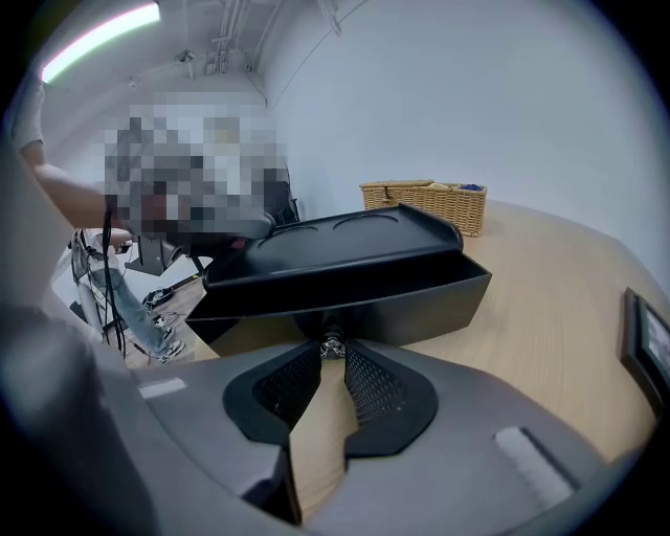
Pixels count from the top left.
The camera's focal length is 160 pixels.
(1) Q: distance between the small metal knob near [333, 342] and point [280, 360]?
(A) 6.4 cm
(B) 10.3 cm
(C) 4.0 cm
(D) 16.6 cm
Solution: (C)
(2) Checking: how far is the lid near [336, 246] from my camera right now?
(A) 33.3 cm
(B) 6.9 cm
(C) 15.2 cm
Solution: (C)
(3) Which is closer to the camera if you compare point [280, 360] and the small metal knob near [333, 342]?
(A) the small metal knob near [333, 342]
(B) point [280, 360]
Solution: (B)
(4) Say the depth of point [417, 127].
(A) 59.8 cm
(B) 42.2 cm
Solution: (A)
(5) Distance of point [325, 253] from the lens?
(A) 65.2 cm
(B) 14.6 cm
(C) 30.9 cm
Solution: (B)
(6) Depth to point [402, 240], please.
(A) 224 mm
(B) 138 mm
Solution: (B)
